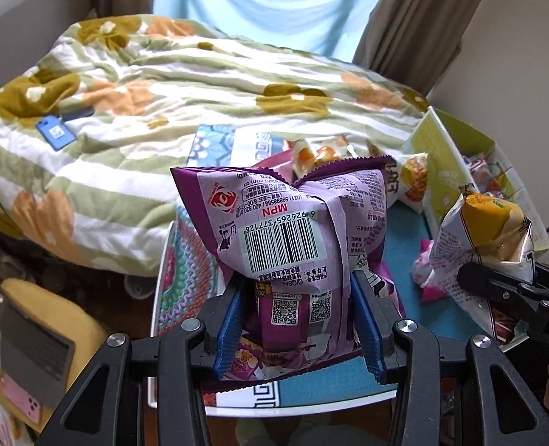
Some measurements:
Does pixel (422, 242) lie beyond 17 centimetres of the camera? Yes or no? yes
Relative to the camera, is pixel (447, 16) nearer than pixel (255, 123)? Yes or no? no
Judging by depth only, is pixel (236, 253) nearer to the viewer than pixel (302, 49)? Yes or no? yes
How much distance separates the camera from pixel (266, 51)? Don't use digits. ninety-nine centimetres
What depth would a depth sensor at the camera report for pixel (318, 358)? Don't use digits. ten centimetres
